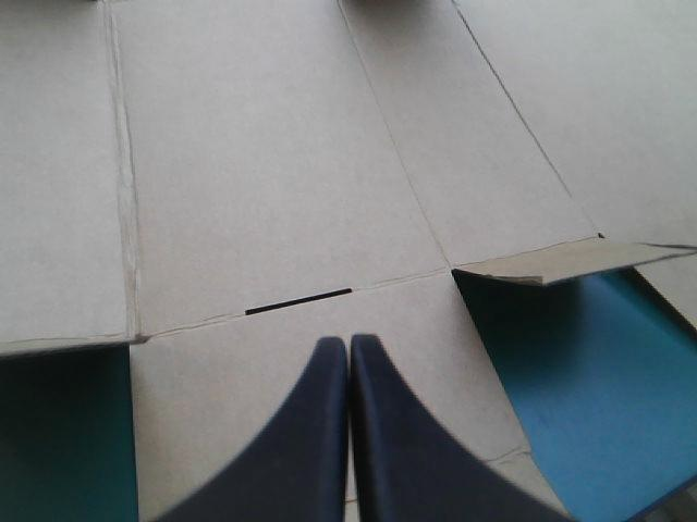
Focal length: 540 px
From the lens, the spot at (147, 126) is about thirty-eight centimetres away.
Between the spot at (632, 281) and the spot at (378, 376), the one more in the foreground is the spot at (378, 376).
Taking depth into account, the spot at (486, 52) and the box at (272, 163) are twenty-three centimetres apart.
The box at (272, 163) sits thirty-seven centimetres from the camera.
